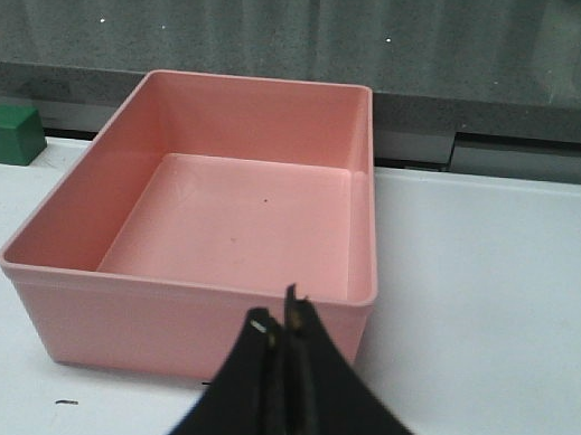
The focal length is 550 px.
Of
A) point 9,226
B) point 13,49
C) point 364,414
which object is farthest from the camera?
point 13,49

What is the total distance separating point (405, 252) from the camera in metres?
0.525

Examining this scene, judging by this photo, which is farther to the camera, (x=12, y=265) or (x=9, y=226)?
(x=9, y=226)

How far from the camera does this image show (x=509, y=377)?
1.371 feet

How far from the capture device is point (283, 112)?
0.593m

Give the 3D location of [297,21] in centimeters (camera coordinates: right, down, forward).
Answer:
(0.9, -27.5, 76.7)

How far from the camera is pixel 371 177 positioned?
435 millimetres

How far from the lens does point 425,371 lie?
0.417 m

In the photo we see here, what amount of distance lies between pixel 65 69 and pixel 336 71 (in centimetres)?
30.5

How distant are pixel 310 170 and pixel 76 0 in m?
0.462

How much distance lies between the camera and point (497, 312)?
46.9 centimetres

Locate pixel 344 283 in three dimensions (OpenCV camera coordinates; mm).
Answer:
(47, 57, 484)

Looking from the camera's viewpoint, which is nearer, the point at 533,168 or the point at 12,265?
the point at 12,265

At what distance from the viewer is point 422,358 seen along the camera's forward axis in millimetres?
426

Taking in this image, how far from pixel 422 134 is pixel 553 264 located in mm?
193

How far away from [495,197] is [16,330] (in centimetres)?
47.9

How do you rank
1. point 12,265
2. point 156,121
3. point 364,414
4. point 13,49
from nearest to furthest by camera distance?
point 364,414, point 12,265, point 156,121, point 13,49

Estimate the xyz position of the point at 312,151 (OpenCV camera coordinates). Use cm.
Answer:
(2.5, -7.5, 61.9)

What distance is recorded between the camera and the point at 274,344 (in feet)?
0.314

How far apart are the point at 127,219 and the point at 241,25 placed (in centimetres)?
35.3

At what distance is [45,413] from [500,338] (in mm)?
340

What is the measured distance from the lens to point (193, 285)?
13.09 inches

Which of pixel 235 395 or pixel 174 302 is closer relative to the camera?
pixel 235 395
